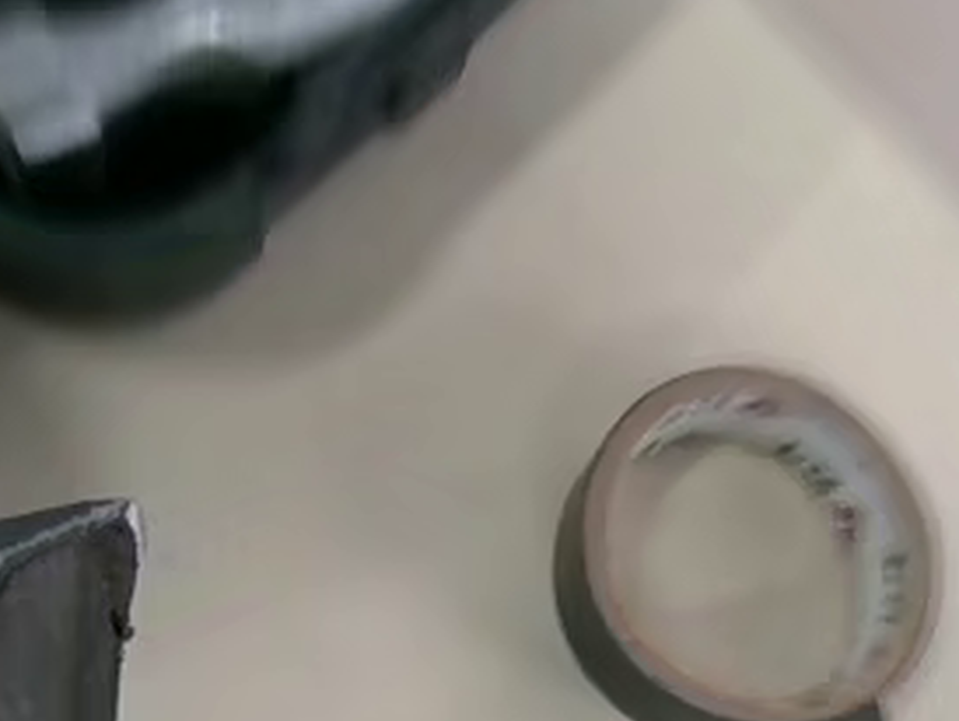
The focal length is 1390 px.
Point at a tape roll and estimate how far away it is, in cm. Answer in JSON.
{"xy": [761, 411], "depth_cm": 19.1}
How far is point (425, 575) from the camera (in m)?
0.184
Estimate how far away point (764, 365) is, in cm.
20.3
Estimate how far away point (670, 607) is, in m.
0.180
